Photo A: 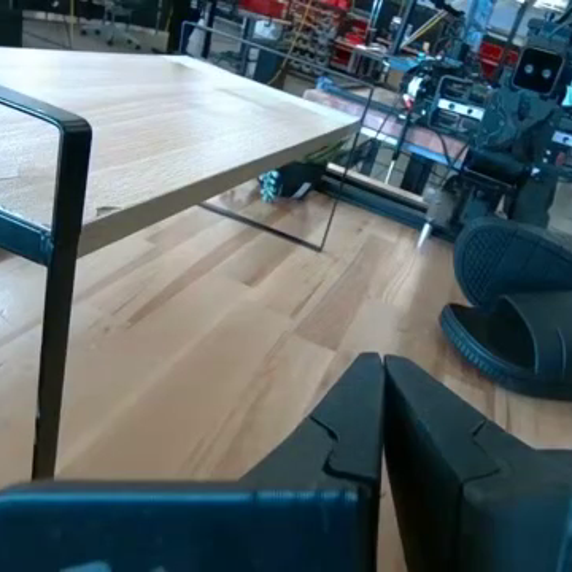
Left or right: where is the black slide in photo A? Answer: right
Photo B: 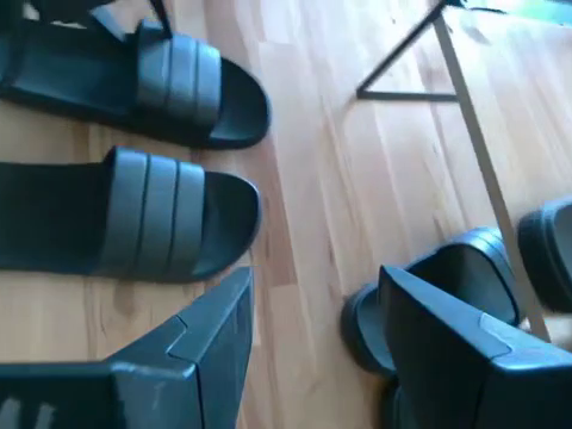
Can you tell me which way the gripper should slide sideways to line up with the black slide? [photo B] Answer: left
